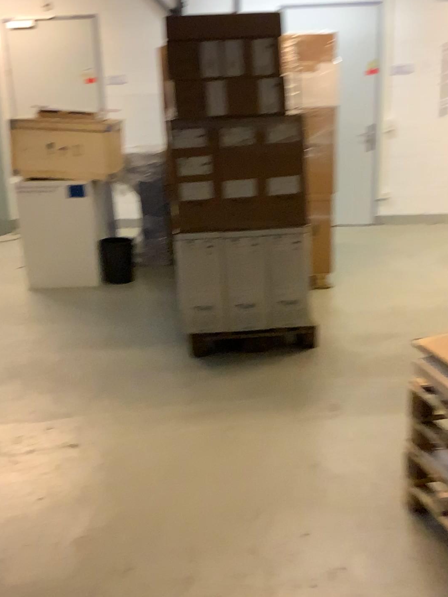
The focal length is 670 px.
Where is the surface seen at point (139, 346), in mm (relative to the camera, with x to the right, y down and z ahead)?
(-532, 299, 4231)

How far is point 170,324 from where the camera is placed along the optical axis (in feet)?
15.1

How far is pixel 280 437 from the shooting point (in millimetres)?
3063

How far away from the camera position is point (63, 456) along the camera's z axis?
299cm

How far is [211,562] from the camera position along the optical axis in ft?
7.47

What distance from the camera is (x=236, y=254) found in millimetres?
3870

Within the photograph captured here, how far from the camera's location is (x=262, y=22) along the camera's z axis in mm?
3536

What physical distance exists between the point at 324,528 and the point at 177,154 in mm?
2179

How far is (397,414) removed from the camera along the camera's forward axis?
3.22 metres

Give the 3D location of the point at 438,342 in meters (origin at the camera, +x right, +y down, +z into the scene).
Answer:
(0.75, 0.16, 2.33)

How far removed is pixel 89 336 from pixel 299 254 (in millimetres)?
1525

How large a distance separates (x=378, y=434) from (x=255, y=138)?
174 centimetres

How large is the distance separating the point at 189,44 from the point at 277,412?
6.47 ft

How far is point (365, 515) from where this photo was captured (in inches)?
97.2

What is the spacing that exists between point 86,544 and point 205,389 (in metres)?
1.28

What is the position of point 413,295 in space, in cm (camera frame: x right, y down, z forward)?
(138, -2, 483)

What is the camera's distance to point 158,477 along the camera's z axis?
9.16 ft

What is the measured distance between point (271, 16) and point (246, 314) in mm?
1655
